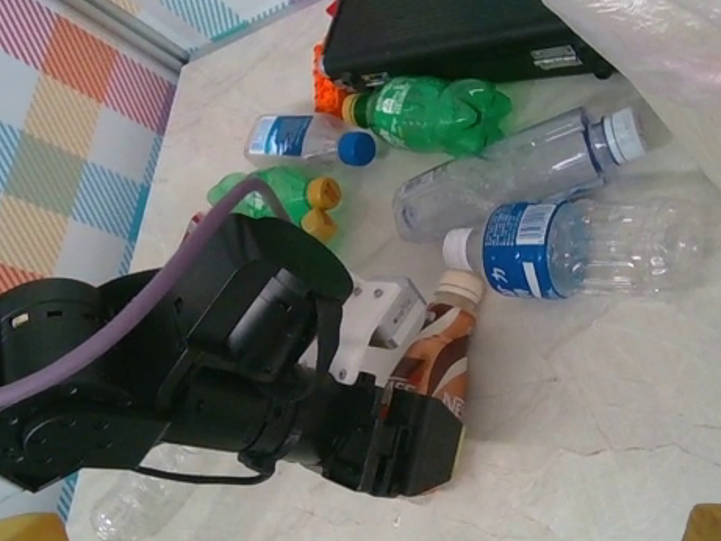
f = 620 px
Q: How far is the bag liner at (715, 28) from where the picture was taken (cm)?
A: Depth: 16.3 centimeters.
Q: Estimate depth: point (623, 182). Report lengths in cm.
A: It's roughly 41.5 centimeters from the lens.
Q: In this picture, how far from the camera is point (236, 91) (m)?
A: 0.798 meters, roughly.
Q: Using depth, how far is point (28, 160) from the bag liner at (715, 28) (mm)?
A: Somewhere around 840 millimeters.
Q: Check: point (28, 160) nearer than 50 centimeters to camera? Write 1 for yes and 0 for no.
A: 0
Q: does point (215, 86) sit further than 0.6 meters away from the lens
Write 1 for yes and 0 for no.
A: 1
